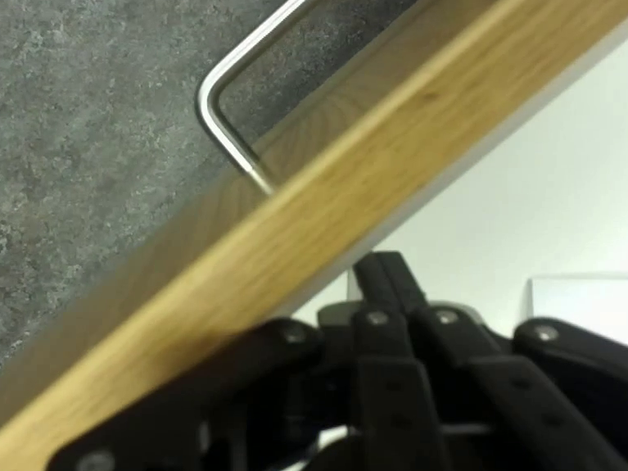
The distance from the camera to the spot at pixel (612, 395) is 113 millimeters.
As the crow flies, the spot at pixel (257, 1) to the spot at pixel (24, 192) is 494 millimeters.
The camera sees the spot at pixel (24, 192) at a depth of 961 millimeters.
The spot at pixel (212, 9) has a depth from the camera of 916 millimeters.
